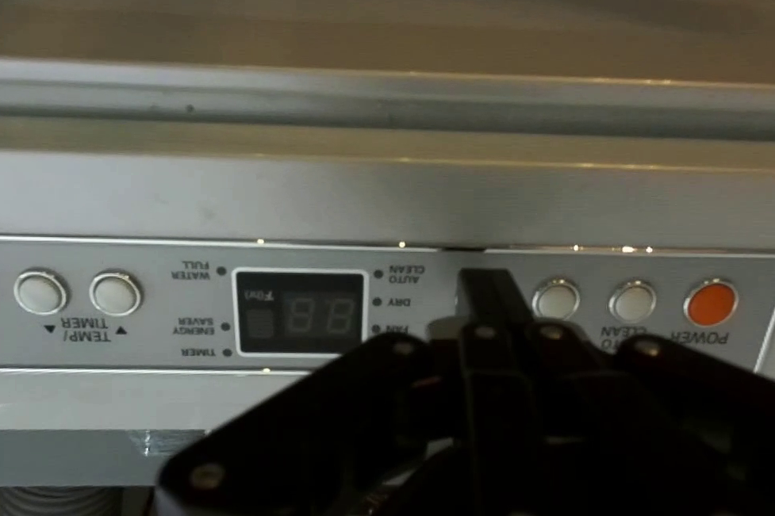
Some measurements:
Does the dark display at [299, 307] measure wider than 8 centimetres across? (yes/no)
No

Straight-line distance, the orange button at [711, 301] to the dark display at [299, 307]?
They're about 13.5 centimetres apart.

